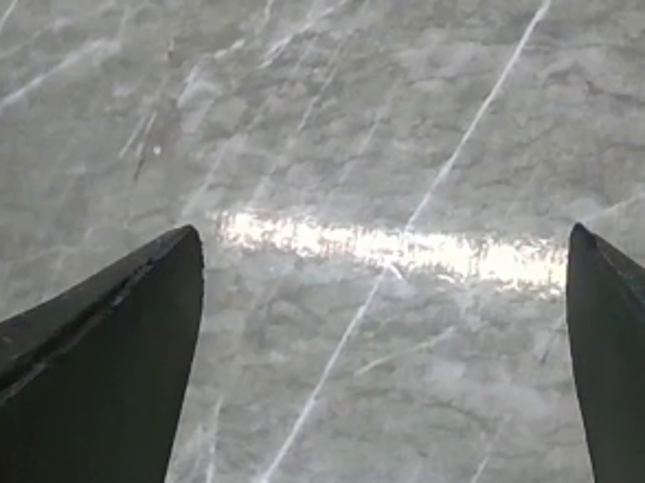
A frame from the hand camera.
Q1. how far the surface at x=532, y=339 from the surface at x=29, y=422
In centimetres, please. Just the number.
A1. 26

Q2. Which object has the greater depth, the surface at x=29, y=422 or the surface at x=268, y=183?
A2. surface at x=268, y=183

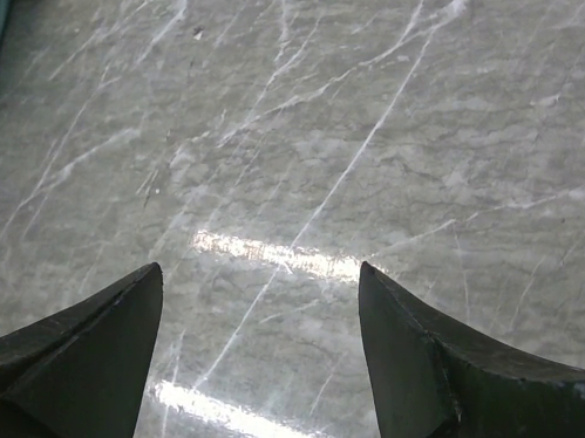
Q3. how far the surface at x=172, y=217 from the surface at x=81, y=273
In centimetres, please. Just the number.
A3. 10

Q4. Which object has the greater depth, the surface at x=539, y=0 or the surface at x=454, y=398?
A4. surface at x=539, y=0

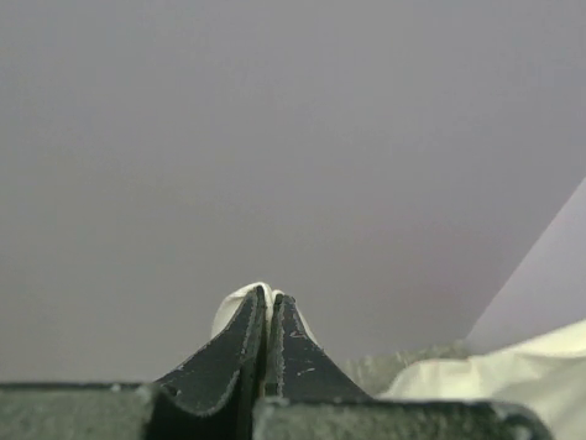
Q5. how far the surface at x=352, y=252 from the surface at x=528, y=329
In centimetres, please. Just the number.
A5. 44

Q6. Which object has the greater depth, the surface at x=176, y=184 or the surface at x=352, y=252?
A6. surface at x=352, y=252

